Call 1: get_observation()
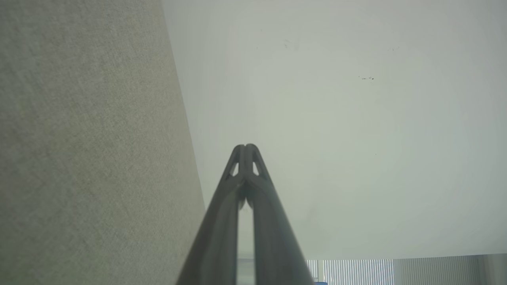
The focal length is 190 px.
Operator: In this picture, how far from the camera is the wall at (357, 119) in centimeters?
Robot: 60.5 cm.
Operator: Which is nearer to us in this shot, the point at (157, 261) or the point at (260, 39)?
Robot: The point at (157, 261).
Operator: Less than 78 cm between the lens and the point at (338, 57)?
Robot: Yes.
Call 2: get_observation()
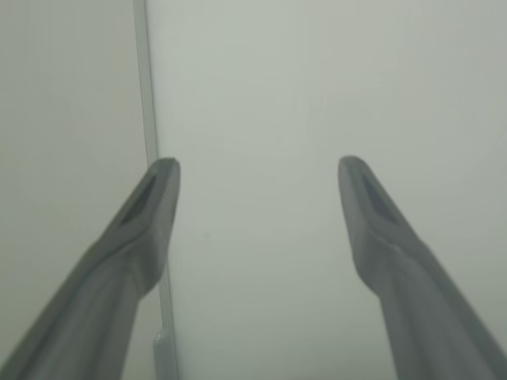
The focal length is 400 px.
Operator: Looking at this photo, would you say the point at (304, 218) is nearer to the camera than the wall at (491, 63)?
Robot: No.
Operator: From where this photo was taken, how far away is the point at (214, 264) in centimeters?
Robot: 76.3 cm.
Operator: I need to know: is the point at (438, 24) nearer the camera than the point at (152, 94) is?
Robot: Yes.
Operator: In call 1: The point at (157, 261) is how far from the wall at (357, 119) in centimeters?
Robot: 61.7 cm.
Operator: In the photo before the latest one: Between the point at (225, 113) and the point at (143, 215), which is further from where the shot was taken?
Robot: The point at (225, 113).
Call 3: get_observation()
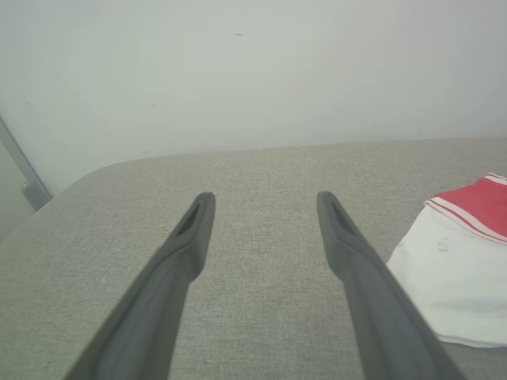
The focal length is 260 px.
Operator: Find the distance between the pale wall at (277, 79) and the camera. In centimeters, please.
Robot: 51.4 cm.
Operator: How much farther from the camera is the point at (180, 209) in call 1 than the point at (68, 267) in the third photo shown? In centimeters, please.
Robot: 8.1 cm.
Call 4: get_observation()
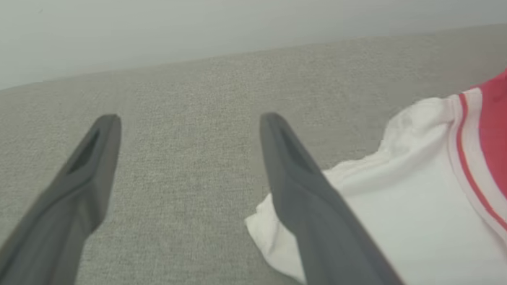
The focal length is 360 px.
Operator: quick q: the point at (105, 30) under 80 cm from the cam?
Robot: Yes.
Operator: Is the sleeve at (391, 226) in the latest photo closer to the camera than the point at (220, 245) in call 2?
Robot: Yes.
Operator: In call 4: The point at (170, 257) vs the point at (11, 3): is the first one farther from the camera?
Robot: No.
